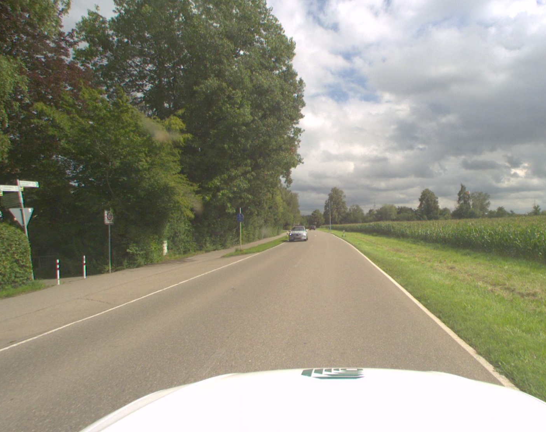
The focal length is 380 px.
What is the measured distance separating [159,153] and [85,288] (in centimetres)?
933

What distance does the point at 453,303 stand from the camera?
6656mm

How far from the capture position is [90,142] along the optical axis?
1804 cm

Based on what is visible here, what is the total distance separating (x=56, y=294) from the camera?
1201cm

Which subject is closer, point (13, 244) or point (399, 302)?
point (399, 302)

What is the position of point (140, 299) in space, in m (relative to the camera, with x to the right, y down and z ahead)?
(-2.91, 1.87, 8.98)

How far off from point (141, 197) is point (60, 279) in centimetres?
496

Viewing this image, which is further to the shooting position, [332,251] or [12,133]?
[332,251]

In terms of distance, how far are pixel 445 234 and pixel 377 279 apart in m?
18.7

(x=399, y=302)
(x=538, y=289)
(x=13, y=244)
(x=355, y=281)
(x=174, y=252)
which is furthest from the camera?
(x=174, y=252)

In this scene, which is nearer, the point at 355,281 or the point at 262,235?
the point at 355,281

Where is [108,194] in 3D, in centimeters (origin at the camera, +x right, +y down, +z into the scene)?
(-838, -110, 2126)

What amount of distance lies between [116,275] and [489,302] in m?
14.9

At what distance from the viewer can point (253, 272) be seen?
1315cm

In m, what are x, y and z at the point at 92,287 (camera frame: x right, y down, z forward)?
(-5.60, 2.27, 12.91)

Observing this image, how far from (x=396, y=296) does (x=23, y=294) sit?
11.7 m

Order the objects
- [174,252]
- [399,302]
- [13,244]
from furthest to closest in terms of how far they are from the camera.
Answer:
[174,252] > [13,244] > [399,302]

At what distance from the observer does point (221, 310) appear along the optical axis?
23.6ft

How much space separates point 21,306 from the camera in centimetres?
1052

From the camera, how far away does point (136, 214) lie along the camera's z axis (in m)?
20.3

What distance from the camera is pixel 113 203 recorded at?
1983 centimetres

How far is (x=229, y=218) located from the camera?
37.6 meters

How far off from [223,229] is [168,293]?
26986 mm
